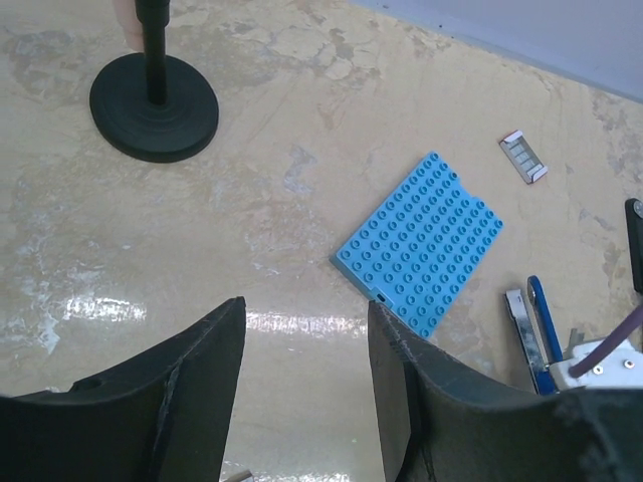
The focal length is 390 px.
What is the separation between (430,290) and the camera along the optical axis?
0.408 m

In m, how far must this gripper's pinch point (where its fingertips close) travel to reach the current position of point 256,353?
0.220

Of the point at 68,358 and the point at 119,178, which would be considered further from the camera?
the point at 119,178

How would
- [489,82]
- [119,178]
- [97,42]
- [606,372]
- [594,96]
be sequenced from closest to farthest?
[606,372] → [119,178] → [97,42] → [489,82] → [594,96]

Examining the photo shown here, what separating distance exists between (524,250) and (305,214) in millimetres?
293

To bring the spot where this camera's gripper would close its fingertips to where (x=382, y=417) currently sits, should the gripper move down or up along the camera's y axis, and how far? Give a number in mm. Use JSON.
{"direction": "down", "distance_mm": 26}

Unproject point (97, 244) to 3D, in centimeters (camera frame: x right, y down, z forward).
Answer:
(-19.5, 0.0, 32.9)

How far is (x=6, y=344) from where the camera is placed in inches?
11.34

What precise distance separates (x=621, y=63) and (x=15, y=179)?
0.860 meters

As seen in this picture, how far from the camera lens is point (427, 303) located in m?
0.402

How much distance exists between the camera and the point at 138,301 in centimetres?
32.7

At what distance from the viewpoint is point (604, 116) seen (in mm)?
651

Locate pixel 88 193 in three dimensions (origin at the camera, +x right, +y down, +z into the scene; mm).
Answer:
(-208, -44, 338)

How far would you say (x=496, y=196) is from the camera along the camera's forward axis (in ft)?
1.670

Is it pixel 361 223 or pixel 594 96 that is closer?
pixel 361 223

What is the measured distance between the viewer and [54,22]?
0.372 m

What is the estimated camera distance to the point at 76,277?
1.038 feet

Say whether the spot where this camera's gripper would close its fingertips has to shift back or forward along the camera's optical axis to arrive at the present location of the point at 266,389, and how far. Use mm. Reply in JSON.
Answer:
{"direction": "forward", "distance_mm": 195}

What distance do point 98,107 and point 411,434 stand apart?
1.259 feet

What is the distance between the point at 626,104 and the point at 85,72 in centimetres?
82.9

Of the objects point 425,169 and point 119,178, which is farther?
point 425,169

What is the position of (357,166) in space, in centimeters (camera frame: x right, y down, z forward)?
(3.3, -8.9, 44.5)

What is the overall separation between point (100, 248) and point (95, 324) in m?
0.064

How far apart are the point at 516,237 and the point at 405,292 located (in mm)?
202

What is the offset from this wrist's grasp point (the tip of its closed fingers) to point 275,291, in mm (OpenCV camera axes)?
(-41, 21, 223)

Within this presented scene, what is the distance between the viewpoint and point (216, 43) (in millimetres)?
428

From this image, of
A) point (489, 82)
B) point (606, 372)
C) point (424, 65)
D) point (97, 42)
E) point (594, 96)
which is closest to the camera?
point (606, 372)
